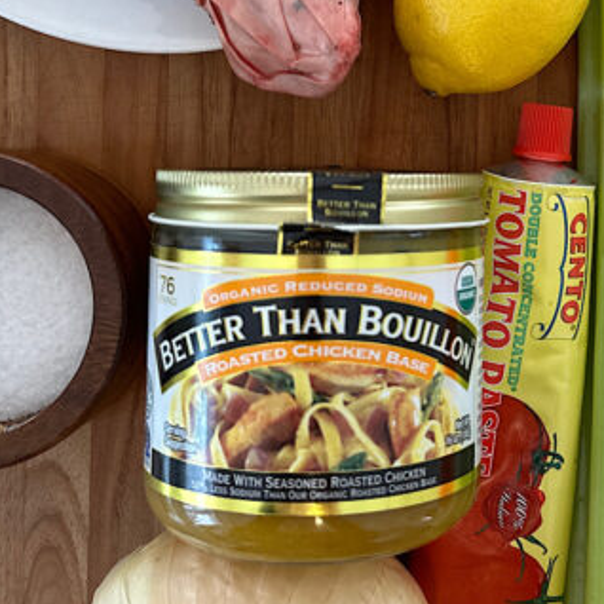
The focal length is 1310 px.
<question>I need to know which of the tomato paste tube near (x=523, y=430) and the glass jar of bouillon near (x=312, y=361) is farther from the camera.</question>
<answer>The tomato paste tube</answer>
